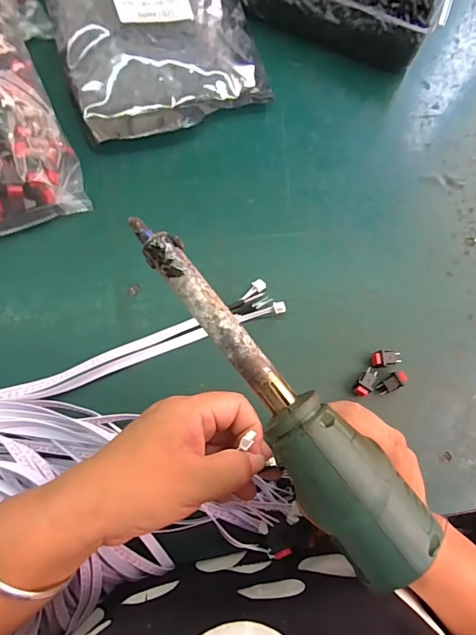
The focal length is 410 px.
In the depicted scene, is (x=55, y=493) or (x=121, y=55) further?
(x=121, y=55)

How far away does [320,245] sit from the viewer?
0.37 m

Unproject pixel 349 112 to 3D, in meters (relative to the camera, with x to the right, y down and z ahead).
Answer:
(0.106, -0.180, 0.407)

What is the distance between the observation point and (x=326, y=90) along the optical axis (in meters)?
0.41

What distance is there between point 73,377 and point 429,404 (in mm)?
291

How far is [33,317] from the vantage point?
354 millimetres

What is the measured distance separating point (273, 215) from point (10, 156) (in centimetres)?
19.6

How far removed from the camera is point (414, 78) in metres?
0.42

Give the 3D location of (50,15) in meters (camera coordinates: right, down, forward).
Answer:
(-0.144, -0.234, 0.411)

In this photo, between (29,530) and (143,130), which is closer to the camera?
(29,530)

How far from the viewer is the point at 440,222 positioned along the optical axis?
0.38 metres

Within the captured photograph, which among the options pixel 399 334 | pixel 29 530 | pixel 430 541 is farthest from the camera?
pixel 399 334

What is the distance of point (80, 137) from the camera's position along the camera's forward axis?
39.8cm

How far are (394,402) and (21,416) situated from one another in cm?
28.5

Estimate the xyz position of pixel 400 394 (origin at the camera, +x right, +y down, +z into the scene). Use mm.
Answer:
(142, 68, 335)

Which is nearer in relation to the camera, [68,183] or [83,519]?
[83,519]

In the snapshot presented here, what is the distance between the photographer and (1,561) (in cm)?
18.9

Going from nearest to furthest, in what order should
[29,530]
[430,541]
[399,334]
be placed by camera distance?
[430,541]
[29,530]
[399,334]

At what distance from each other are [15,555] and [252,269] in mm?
259

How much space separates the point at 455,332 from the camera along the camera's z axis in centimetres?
35.1

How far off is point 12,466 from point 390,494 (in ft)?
0.79

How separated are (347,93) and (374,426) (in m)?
0.34

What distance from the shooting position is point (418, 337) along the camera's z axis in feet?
1.15
